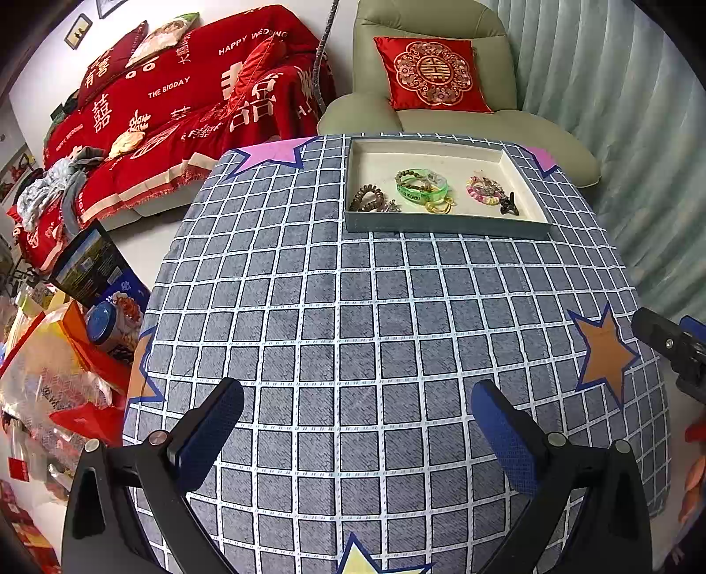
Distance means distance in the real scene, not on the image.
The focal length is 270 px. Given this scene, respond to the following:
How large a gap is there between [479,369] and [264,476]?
0.739ft

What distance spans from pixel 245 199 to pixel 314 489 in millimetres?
404

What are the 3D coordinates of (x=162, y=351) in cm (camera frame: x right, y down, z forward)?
(-23.0, 5.9, 26.0)

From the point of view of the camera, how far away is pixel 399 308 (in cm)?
27.7

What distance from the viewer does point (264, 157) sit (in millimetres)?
456

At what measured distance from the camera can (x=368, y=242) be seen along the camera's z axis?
323mm

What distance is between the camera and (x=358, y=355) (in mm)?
255

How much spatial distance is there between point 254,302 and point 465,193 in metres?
0.332

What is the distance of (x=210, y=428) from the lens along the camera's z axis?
0.076 m

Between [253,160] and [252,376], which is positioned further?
[253,160]

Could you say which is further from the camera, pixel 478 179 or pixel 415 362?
pixel 478 179

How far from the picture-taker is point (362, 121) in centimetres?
63.3

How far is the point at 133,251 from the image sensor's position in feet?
3.459

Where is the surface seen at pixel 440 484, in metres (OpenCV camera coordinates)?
(0.073, 0.158, 0.190)

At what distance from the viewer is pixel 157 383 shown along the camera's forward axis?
24.0 cm

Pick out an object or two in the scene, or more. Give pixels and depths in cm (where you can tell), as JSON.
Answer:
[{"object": "grey checked cloth", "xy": [353, 317], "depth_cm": 27.5}, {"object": "brown bead bracelet", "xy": [368, 197]}, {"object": "green bangle", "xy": [423, 187]}, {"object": "pink bead bracelet", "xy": [484, 193]}, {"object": "black hair clip", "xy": [508, 207], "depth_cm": 33.3}, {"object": "red-covered sofa", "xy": [175, 119], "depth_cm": 98.9}]

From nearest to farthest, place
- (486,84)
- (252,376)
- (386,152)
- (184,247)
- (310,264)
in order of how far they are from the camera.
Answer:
(252,376)
(310,264)
(184,247)
(386,152)
(486,84)

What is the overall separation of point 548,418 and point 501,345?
96 millimetres
